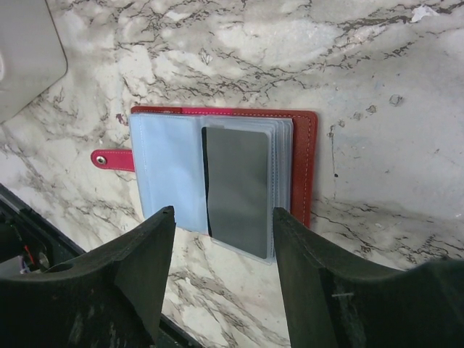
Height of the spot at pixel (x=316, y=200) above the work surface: 0.000m
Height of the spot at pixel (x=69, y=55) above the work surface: 0.000m
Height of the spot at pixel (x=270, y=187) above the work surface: 0.017m
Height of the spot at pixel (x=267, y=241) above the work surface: 0.017m
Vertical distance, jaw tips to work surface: 0.055m
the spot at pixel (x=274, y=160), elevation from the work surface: 0.016m
